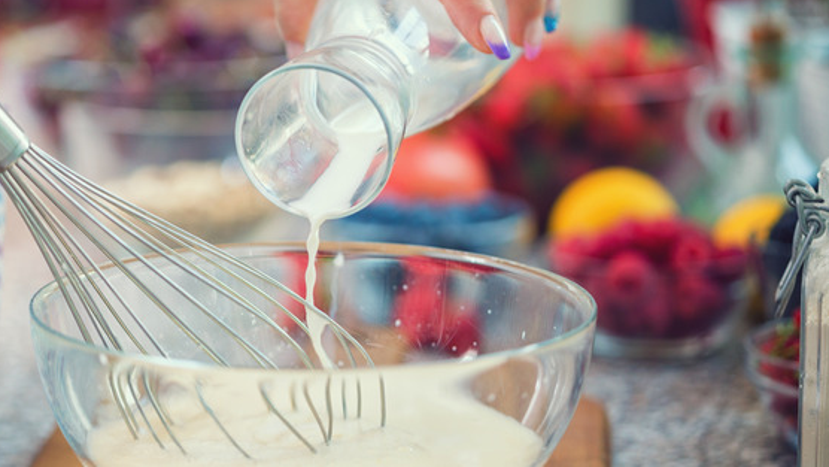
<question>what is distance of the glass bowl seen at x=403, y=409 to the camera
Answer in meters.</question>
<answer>around 0.608 m</answer>
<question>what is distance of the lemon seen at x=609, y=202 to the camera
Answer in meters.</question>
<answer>around 1.095 m</answer>
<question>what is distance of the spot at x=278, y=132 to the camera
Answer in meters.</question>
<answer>around 0.705 m</answer>
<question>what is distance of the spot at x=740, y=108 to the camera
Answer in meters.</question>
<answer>around 1.146 m</answer>
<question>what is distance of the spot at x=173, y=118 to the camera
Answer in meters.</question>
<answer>around 1.238 m</answer>
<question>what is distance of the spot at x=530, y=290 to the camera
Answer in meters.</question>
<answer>around 0.695 m</answer>
